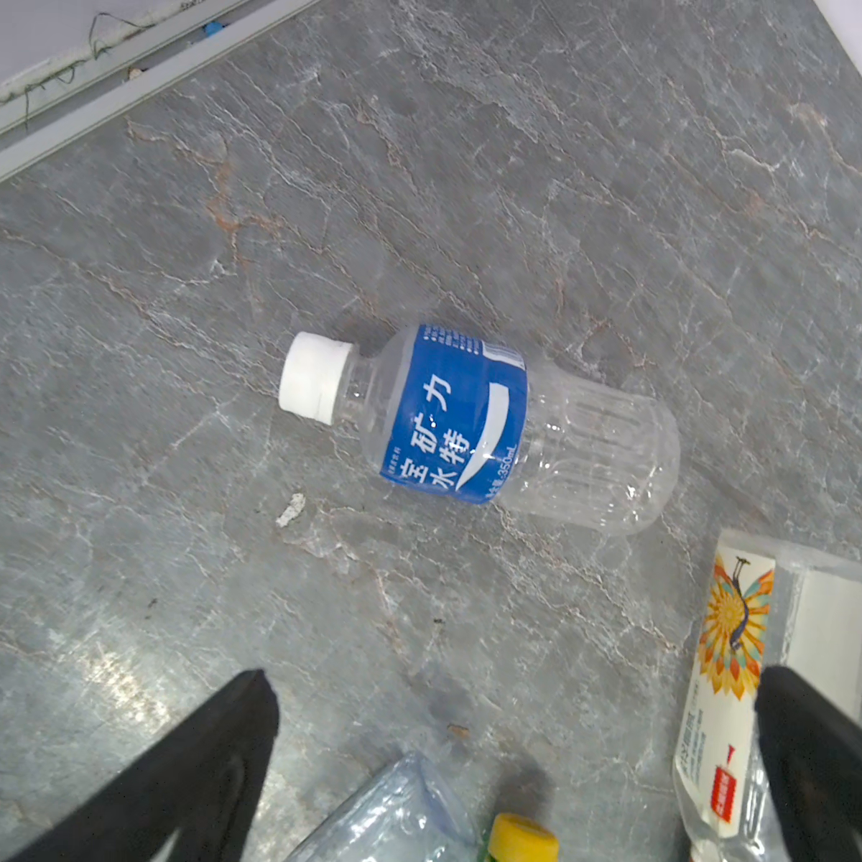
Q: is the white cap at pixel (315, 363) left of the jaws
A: yes
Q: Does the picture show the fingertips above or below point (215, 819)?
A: above
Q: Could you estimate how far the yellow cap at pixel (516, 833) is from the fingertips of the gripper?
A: 16.0 centimeters
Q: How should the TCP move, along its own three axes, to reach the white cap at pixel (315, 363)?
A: left 6.8 centimeters; up 2.6 centimeters; forward 11.1 centimeters
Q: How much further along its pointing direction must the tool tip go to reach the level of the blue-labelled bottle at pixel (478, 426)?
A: 9.8 centimeters
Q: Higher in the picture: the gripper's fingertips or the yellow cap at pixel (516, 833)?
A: the gripper's fingertips
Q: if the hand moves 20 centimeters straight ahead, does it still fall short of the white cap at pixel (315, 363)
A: no
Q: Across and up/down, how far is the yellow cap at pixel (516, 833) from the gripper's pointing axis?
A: right 0.7 centimeters; down 15.2 centimeters
